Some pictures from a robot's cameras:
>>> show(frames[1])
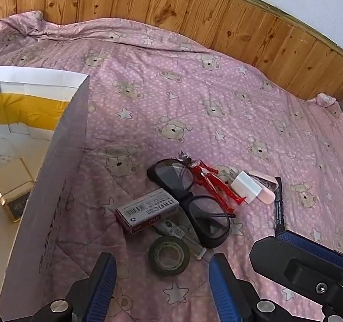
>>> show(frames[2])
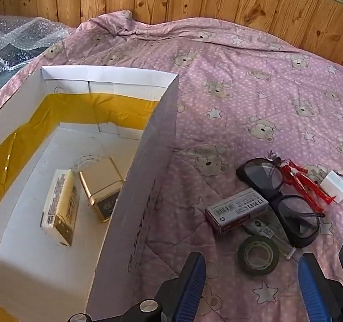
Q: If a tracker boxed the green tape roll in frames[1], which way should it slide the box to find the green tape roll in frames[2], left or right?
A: right
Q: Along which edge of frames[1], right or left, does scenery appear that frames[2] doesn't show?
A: right
